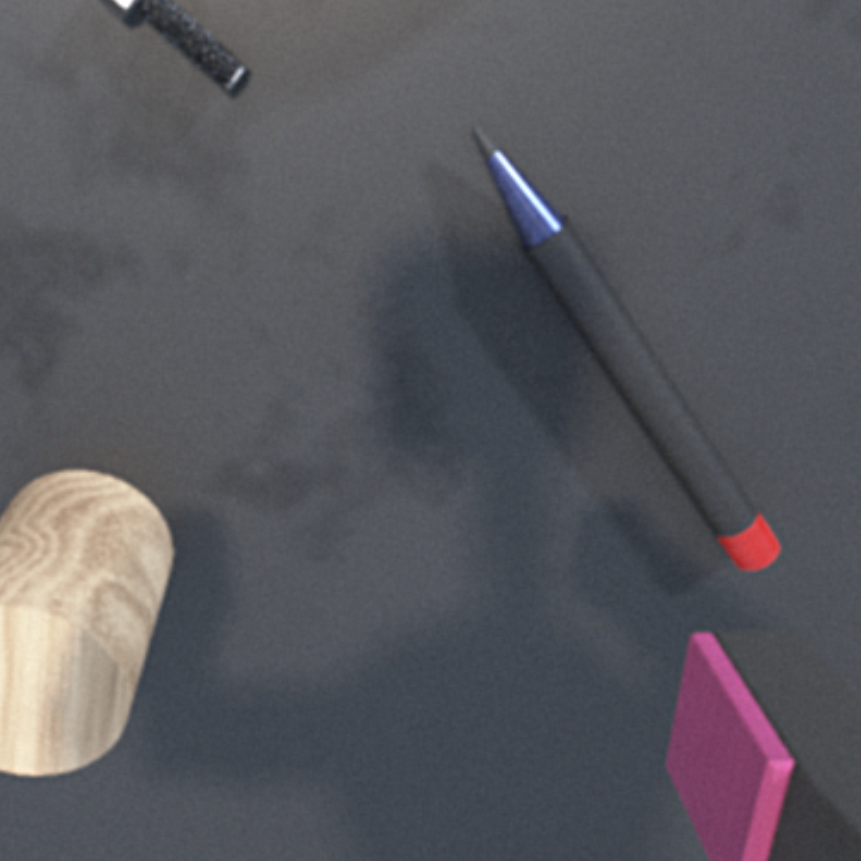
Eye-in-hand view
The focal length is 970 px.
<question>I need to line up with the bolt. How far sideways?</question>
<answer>Roughly 2.7 centimeters left.</answer>
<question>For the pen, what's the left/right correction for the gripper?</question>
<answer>6.0 centimeters right.</answer>
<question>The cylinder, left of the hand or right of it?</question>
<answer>Pretty sure it's left.</answer>
